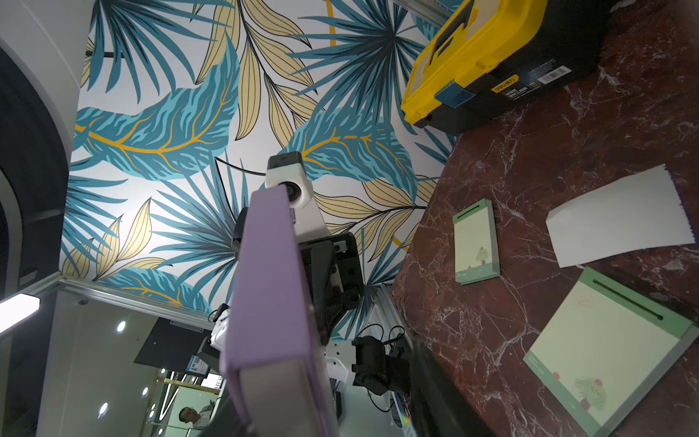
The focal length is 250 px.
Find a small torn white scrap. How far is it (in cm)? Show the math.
Pixel: (630, 216)
Edge pixels: (605, 185), (626, 251)
Size in pixels = √((626 - 605)² + (251 - 185)²) = 69 px
Physical size ≈ 8.3 cm
Distance from the camera = focal length × physical size / size in pixels = 250 × 8.3 / 69 = 30.1 cm
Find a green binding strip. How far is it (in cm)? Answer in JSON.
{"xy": [603, 286], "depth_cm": 28.1}
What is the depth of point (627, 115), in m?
0.324
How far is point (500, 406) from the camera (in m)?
0.362
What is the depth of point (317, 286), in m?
0.189
